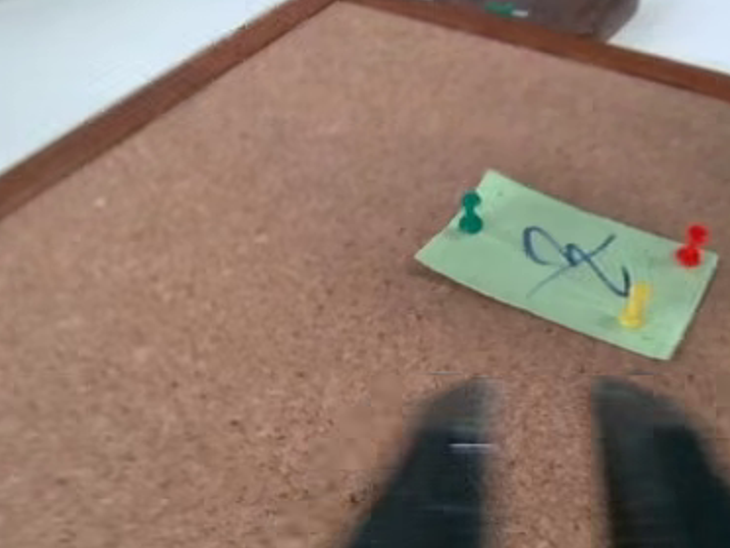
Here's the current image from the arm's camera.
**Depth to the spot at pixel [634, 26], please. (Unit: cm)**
Looks like 36.7 cm.

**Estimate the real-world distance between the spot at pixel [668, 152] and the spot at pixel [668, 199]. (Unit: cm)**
Just about 3.0 cm.

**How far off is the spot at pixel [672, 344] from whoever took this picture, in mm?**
Estimated at 209 mm.

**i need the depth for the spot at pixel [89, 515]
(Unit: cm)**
It's roughly 18.1 cm from the lens.

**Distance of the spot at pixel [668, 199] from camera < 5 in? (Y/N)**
N.

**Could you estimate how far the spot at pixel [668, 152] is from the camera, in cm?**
Maybe 28.0 cm.

